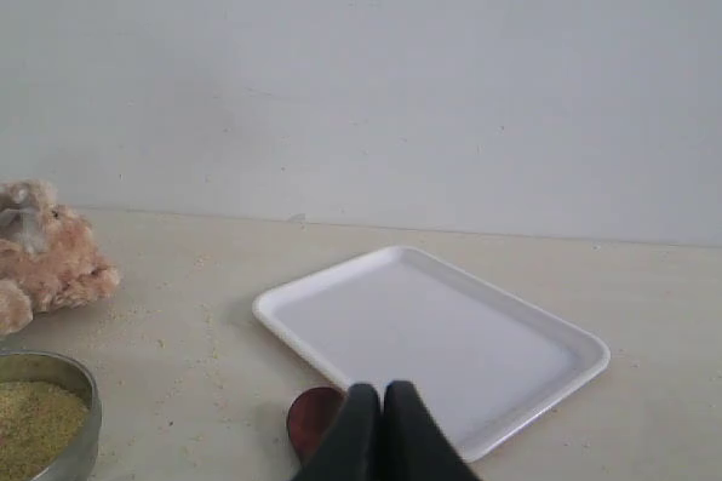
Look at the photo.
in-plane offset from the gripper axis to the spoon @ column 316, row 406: Left: 4 cm, down: 15 cm
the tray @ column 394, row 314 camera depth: 53 cm
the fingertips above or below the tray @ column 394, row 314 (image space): Below
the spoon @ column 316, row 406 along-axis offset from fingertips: 24 cm
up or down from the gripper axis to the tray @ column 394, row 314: Down
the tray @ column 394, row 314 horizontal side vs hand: Right
